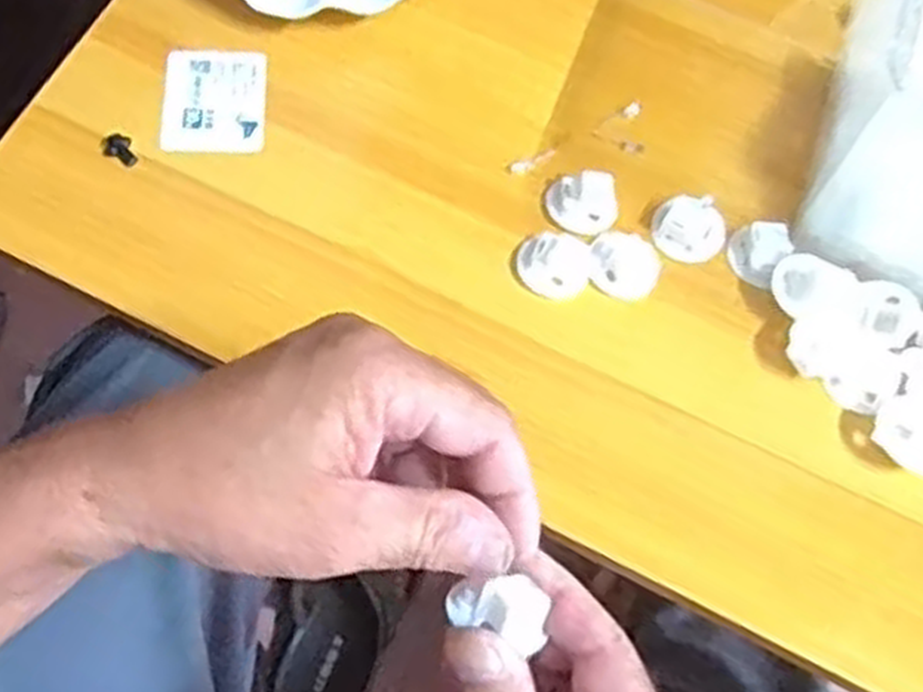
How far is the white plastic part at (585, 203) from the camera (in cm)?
47.9
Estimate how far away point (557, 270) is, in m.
0.460
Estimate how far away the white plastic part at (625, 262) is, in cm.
46.9
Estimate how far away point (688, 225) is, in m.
0.469
